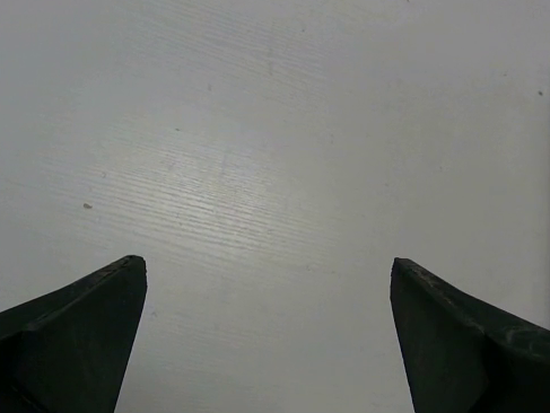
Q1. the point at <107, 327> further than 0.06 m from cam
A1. Yes.

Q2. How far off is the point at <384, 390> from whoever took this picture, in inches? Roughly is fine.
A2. About 16 in.

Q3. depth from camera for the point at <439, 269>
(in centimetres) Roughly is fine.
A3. About 45 cm.

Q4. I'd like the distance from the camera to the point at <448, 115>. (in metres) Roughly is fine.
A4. About 0.49 m.

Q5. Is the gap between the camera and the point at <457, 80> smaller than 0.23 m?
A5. No.

